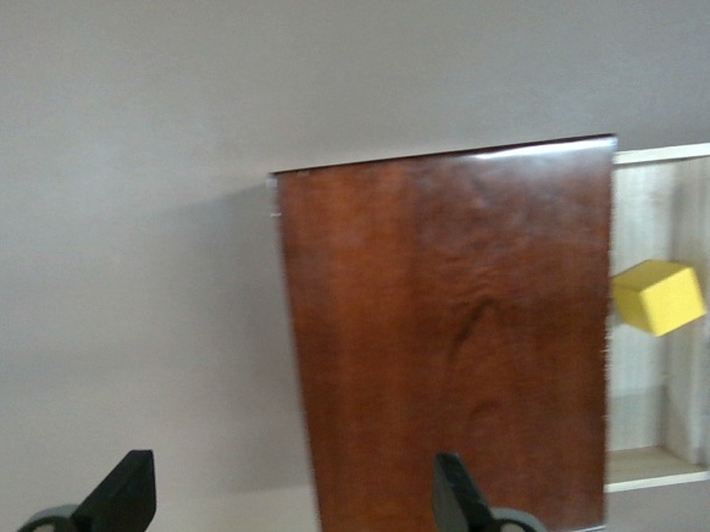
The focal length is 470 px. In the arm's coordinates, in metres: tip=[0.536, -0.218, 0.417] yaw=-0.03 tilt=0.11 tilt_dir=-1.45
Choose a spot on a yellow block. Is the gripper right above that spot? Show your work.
Yellow block: pixel (656, 295)
Where the gripper would land: (305, 323)
Offset right in the image ≈ 0.303 m
Offset up in the image ≈ 0.009 m
Image right, in the arm's axes = (cos(yaw), sin(yaw)) = (cos(-0.03), sin(-0.03)) = (1.000, -0.030)
Image up, in the arm's axes = (-sin(yaw), cos(yaw)) = (0.030, 1.000)
Move = offset right * image right + offset up * image up = 0.303 * (1.000, -0.030) + 0.009 * (0.030, 1.000) = (0.303, 0.000) m
Goal = tip + move = (0.536, -0.218) + (0.303, 0.000) = (0.839, -0.218) m
Distance to move = sqrt(0.303^2 + 0.000^2) = 0.303 m
Lined up (within 0.02 m)? 0.303 >= 0.02, so no
